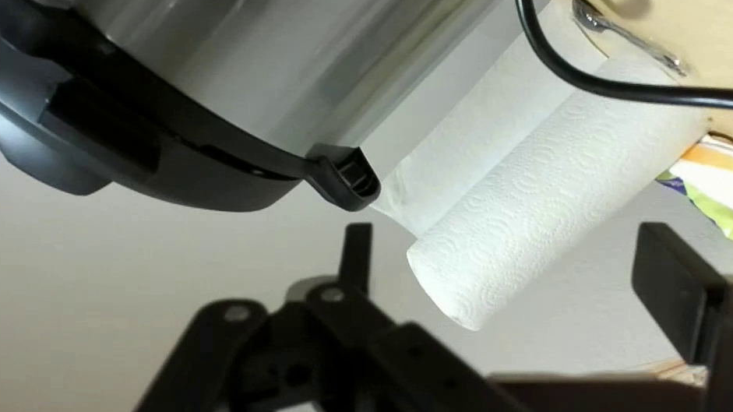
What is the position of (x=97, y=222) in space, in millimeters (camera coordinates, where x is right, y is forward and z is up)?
(-453, 1001, -27)

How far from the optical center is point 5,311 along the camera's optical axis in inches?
42.02

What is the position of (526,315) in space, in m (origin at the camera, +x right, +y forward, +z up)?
(0.219, 0.769, -0.149)

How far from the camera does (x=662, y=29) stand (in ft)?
1.260

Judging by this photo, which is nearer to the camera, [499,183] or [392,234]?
[499,183]

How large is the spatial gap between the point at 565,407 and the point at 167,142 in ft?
0.718

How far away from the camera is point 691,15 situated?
1.066ft

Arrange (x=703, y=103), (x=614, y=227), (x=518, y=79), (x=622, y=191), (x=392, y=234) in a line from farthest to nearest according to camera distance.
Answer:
(x=392, y=234)
(x=614, y=227)
(x=518, y=79)
(x=622, y=191)
(x=703, y=103)

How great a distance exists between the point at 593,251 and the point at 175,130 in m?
0.591

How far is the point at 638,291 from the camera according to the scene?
0.159 metres

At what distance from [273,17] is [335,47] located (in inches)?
1.38

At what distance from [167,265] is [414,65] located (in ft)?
2.675

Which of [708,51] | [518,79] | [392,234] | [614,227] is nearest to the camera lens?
[708,51]

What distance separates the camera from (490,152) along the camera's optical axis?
566 millimetres

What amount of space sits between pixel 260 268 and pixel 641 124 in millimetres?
700

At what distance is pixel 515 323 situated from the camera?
30.70 inches

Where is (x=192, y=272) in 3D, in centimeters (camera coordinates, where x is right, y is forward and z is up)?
(-30.2, 101.9, -11.5)

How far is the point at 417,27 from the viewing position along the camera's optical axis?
0.287m

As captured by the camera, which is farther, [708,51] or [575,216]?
[575,216]

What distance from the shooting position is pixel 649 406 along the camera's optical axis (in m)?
0.088

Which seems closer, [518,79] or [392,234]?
[518,79]

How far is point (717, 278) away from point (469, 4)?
8.52 inches

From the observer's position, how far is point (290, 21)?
0.252 meters
